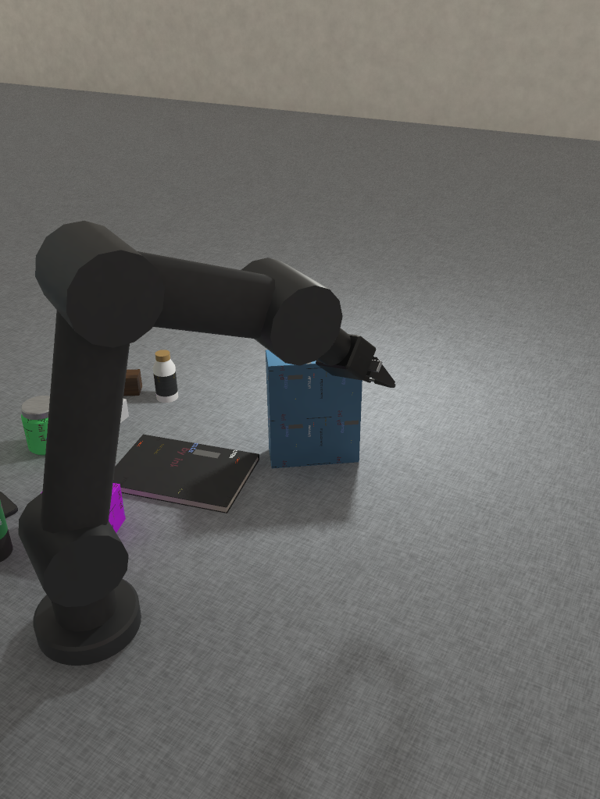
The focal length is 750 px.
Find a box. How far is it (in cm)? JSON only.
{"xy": [311, 415], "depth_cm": 131.8}
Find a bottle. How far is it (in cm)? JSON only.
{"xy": [165, 378], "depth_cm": 154.1}
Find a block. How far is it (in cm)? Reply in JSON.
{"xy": [133, 382], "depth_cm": 158.0}
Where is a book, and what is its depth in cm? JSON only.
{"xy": [184, 473], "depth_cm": 133.6}
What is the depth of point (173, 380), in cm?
155.4
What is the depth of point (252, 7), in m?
4.252
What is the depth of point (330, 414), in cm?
132.2
